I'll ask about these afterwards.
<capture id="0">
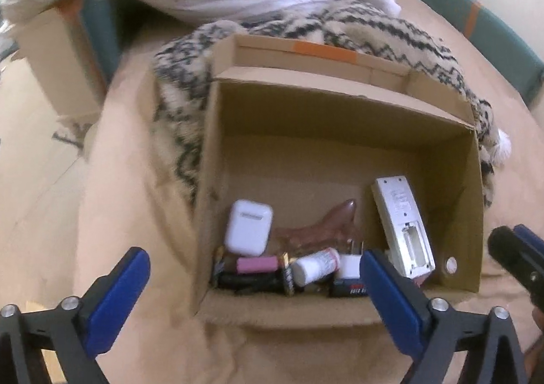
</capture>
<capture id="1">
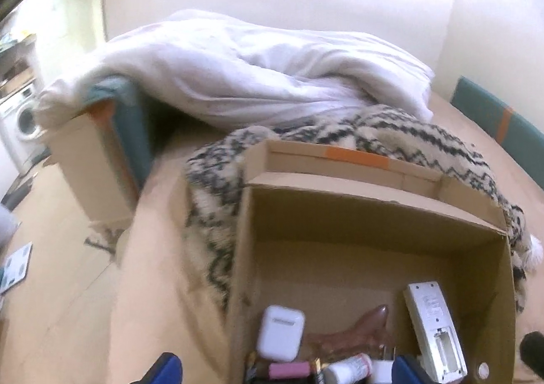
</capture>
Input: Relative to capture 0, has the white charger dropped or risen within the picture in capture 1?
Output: dropped
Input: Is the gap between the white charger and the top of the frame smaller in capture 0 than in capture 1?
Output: yes
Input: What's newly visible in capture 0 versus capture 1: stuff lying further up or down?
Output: down
